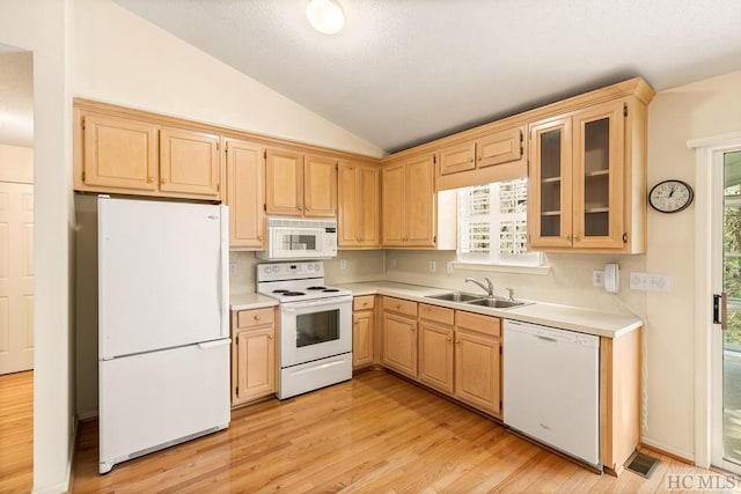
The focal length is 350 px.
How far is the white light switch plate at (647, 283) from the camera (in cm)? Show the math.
Edge pixels: (629, 280), (670, 283)
Real size ~ 27.4 cm
Apparent size = sqrt((670 - 629)**2 + (283 - 280)**2) = 41 px
Depth = focal length * real size / apparent size = 350 * 27.4 / 41 = 233.9 cm
